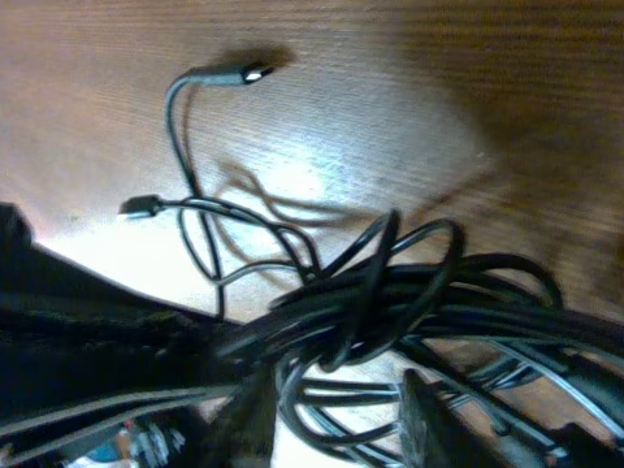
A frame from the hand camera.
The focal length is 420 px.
Q1. Figure out whether the point at (213,163) or the point at (134,315) is nearer the camera.
A1. point at (134,315)

Q2. How far apart are the point at (134,315) and the point at (112,380) in real space, point to point, in cm?
A2. 1.3

Q3. Estimate depth: the point at (365,103). Report lengths in cm.
A3. 12.8

Q4. Give me the range from the camera to the point at (185,216). Report lengths in cm.
A4. 24.5

Q5. Find the depth of the point at (488,77). Report lengths in cm.
A5. 9.9

Q6. Distance of the point at (185,216) relative to the point at (154,148), in cm?
A6. 4.2

Q7. I want to know how far the point at (365,103) is from the point at (213,163). Report lengths in cm.
A7. 9.8

Q8. Can you tell if the point at (112,380) is closer to the camera than the point at (154,148)?
A8. Yes.

